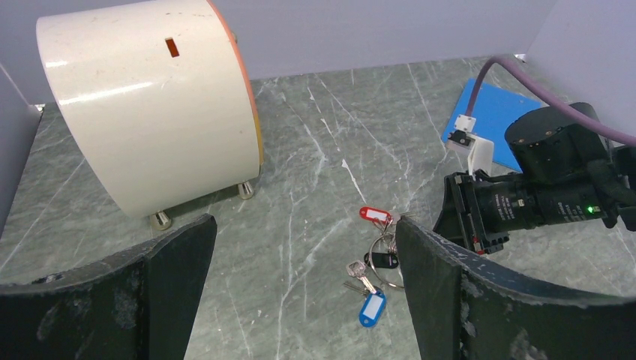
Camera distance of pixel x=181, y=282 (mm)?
113 mm.
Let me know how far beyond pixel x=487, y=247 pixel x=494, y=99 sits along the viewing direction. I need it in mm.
337 mm.
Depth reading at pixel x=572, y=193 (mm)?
304 mm.
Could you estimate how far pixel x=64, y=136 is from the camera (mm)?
554 mm.
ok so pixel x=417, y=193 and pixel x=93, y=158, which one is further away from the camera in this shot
Pixel x=417, y=193.
